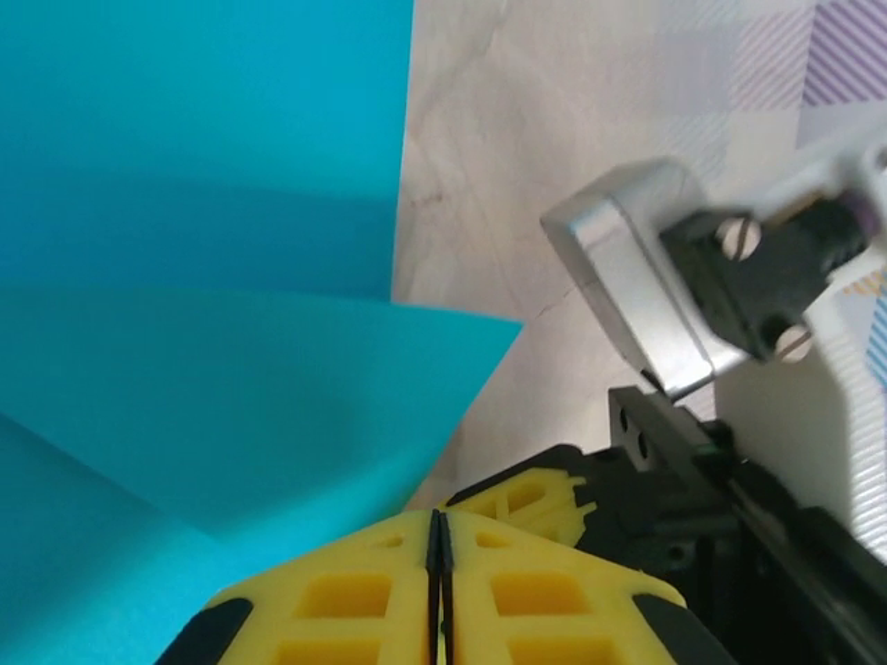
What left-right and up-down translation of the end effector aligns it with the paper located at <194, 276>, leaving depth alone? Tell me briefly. About 41 millimetres left and 41 millimetres up.
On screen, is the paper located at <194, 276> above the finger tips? Yes.
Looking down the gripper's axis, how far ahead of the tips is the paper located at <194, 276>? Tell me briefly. I'd say 17 millimetres.
